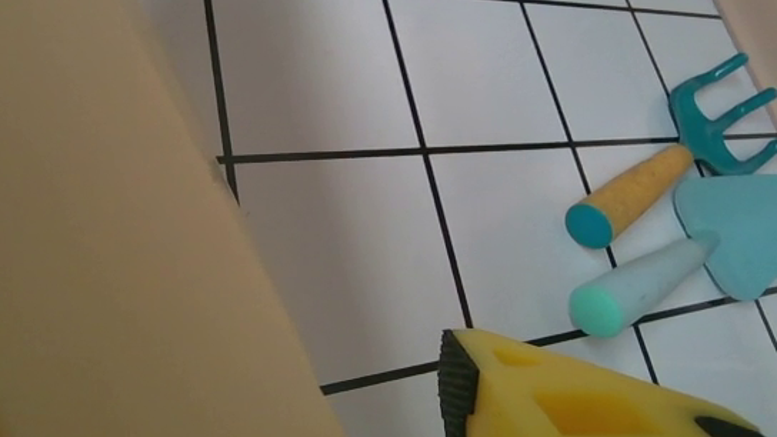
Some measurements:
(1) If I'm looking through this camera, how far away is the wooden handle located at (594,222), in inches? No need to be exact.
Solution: Approximately 11 in.
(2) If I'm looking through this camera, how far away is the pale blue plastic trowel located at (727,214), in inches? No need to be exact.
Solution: Approximately 13 in.
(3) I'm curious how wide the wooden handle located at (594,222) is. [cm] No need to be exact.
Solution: Approximately 2 cm.
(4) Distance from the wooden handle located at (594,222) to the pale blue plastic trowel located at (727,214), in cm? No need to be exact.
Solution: Approximately 11 cm.
